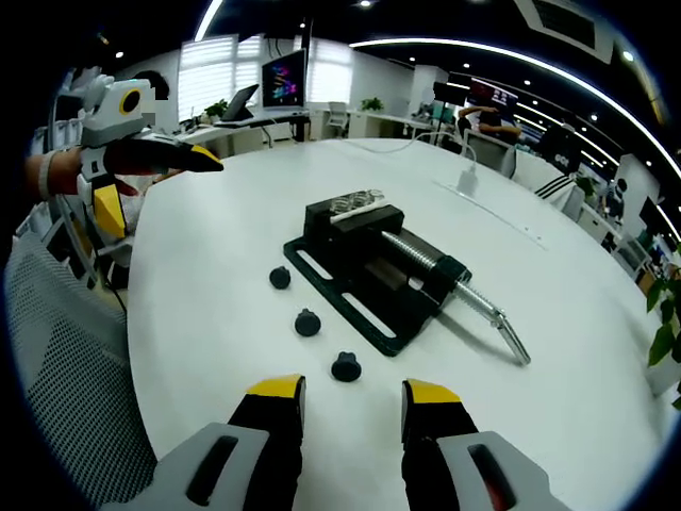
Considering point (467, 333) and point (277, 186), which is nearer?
point (467, 333)

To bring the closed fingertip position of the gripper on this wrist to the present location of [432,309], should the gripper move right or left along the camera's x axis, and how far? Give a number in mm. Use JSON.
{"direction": "right", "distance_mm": 56}

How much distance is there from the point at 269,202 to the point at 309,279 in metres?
0.172

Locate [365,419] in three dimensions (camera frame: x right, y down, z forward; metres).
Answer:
(0.009, 0.087, 0.111)

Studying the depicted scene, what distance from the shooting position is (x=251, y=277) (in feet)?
0.622

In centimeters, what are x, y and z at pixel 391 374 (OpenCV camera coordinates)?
(2.7, 6.8, 13.5)

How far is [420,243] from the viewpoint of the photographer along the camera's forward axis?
0.685ft

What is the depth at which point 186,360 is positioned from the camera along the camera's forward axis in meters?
0.122

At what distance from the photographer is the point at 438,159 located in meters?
0.681

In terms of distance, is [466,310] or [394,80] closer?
[466,310]

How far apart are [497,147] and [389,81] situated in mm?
3896

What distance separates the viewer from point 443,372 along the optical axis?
0.136 m

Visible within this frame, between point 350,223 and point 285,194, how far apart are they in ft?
0.613

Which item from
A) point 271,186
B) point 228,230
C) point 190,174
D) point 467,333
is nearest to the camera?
point 467,333

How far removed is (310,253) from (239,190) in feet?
0.743

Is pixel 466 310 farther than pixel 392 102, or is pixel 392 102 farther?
pixel 392 102

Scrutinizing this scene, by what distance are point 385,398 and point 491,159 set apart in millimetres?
1999

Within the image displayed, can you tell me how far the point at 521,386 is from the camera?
4.76 inches

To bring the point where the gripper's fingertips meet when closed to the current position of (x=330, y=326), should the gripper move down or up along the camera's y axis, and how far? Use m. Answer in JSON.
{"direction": "up", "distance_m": 0.021}

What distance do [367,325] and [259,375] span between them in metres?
0.083

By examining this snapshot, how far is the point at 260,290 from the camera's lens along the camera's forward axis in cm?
17.9

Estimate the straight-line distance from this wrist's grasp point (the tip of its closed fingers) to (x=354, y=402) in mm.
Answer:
19

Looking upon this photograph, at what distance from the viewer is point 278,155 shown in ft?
1.692

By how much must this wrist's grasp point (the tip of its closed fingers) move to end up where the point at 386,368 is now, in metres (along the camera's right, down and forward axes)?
(0.020, 0.004, 0.012)

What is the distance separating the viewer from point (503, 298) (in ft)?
0.645

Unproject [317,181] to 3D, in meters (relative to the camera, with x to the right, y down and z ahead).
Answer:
(-0.057, -0.156, 0.375)

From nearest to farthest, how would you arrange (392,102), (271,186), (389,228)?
(389,228) < (271,186) < (392,102)
